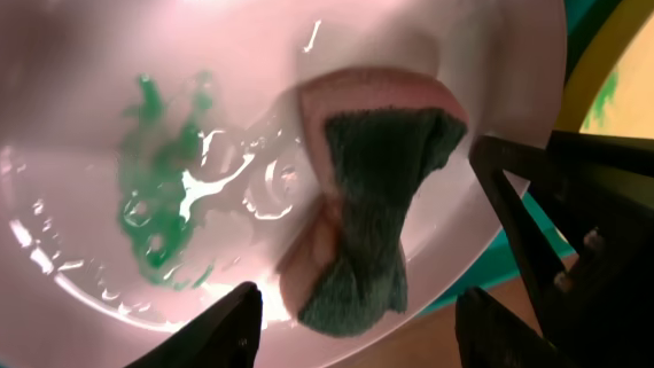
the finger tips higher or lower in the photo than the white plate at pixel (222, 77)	lower
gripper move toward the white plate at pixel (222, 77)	left by 1.4 inches, up by 2.0 inches, forward by 1.1 inches
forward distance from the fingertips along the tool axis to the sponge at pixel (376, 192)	0.9 inches
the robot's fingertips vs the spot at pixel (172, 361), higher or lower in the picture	higher
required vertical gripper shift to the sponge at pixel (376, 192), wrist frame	up by 0.8 inches
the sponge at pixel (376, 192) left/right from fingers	right by 0.2 inches
